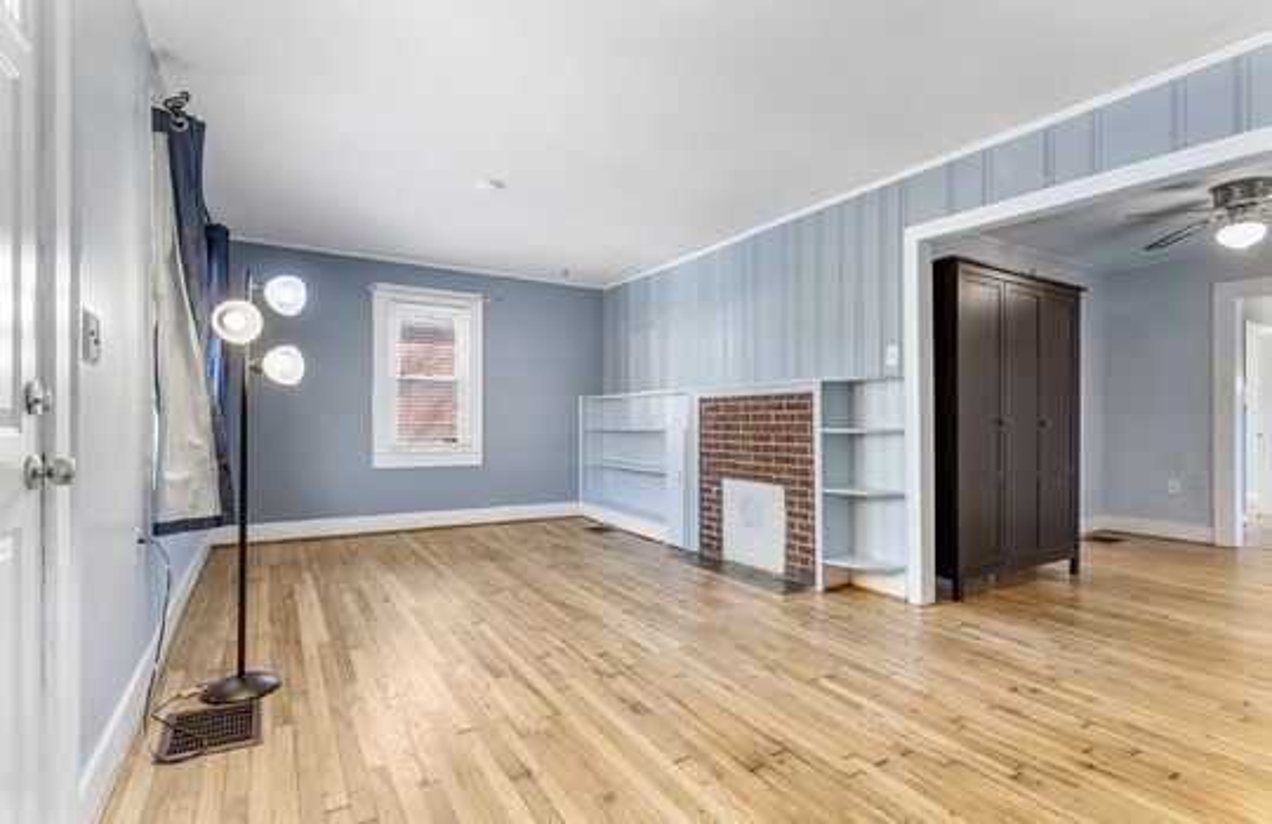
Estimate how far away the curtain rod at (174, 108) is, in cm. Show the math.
Endpoints: (180, 91), (180, 131)
Physical size ≈ 16.9 cm
Apparent size = 131 − 91 = 40 px
Focal length ≈ 620 px
Distance = focal length × physical size / apparent size = 620 × 16.9 / 40 = 261.9 cm
